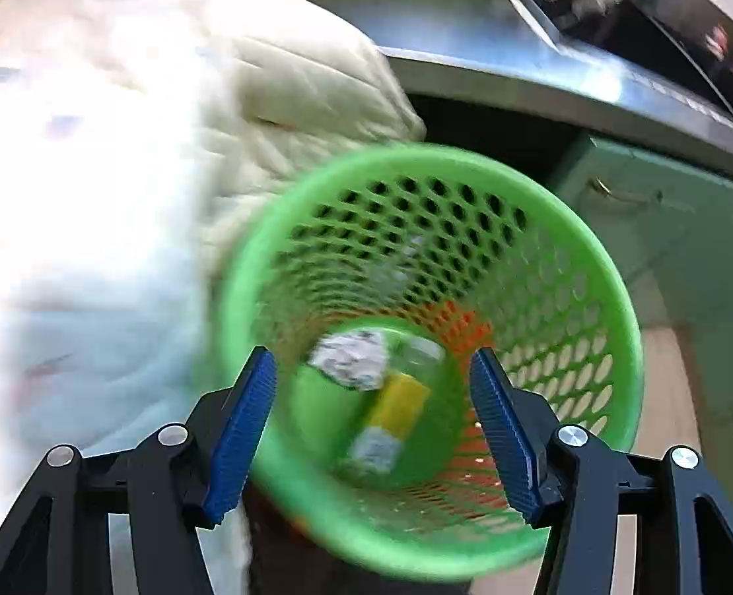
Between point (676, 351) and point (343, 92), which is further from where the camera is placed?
point (676, 351)

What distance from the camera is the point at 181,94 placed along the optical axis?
167 millimetres

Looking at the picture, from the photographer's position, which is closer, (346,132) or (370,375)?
(346,132)

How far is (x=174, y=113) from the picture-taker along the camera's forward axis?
0.530 feet

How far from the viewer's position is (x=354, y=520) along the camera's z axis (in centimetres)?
17.1

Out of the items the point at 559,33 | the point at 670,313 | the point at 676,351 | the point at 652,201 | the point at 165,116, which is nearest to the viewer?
the point at 165,116

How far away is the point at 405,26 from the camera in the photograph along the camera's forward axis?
9.53 inches

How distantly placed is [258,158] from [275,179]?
0.03 m

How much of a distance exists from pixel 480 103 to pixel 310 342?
0.28m

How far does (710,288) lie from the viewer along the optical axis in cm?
75.7

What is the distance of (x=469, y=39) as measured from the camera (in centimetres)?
25.2

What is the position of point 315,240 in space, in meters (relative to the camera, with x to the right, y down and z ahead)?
(-0.035, -0.038, 0.273)

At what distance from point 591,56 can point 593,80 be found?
0.172 feet

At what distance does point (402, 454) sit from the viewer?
39.6 cm

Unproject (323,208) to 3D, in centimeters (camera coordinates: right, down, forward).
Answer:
(-2.9, -5.9, 26.2)

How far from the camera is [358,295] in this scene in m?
0.40

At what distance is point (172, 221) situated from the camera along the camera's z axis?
0.16 meters

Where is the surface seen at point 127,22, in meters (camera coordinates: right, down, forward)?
(-0.146, -0.160, 0.170)

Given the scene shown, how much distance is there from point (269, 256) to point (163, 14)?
0.17 m

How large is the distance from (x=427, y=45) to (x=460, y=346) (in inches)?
12.00

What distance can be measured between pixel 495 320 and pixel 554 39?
276mm

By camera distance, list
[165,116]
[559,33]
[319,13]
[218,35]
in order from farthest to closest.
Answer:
[559,33]
[319,13]
[218,35]
[165,116]

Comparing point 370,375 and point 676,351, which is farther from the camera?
point 676,351
